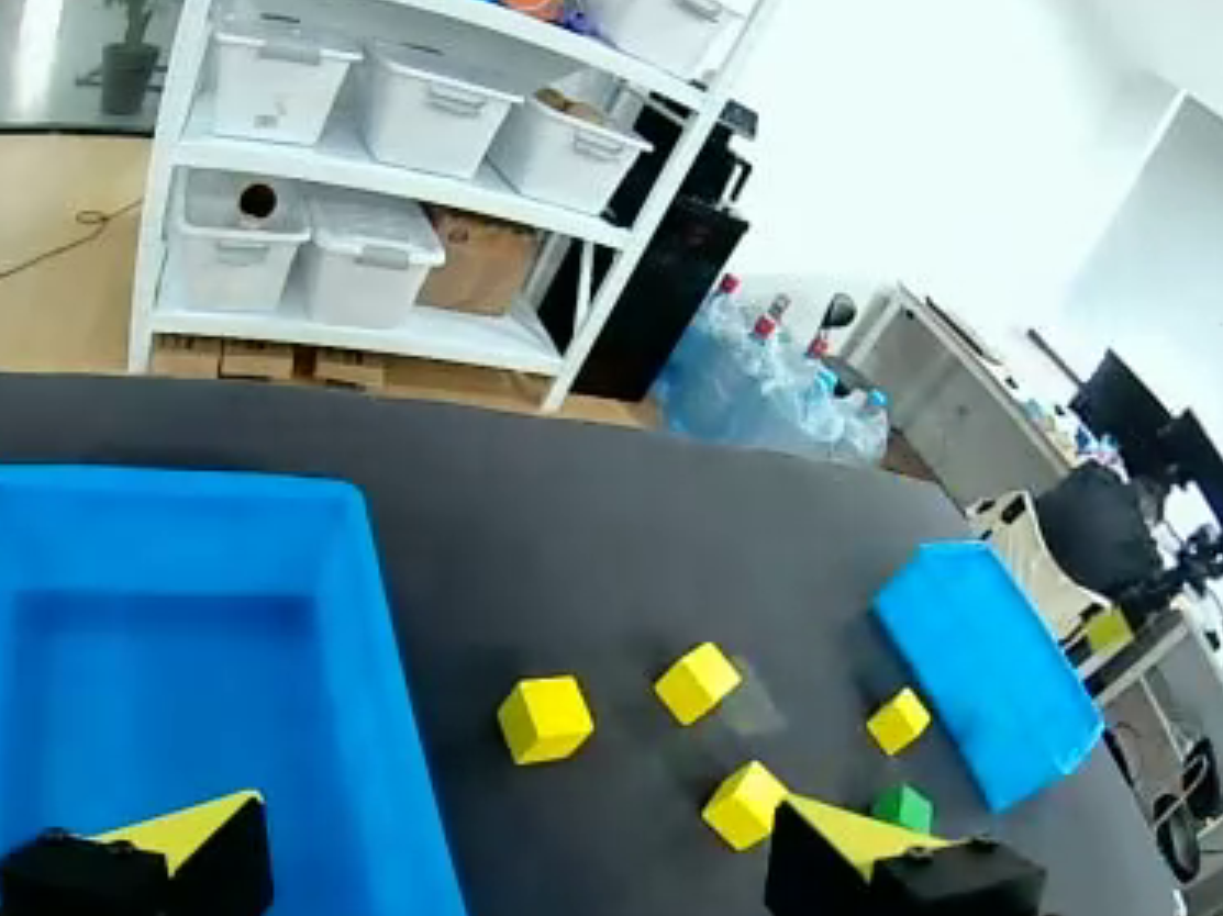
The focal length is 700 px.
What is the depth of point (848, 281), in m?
2.56
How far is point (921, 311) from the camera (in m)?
2.50
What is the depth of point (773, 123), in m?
1.95
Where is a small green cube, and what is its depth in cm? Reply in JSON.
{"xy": [898, 802], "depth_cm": 36.0}
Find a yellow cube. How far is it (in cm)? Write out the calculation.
Location: (545, 719)
Edge pixels: (503, 725), (587, 713)
Span in pixels = √((587 − 503)² + (725 − 713)²) = 85 px
True span ≈ 4.0 cm
Depth = focal length × true span / span in pixels = 700 × 4.0 / 85 = 32.9 cm
